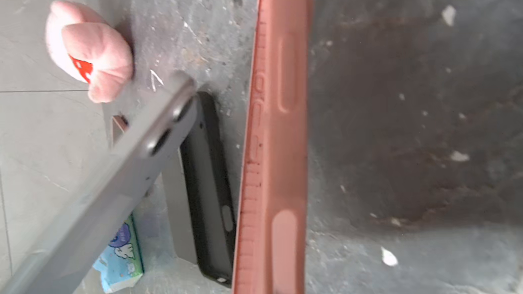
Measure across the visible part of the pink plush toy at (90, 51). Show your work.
Actual size ≈ 14.4 cm
Opposite edges: (50, 10), (123, 85)
Size in the image = √((123 - 50)² + (85 - 10)²) = 105 px
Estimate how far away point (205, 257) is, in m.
0.313
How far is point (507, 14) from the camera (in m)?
0.103
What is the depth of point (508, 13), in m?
0.103
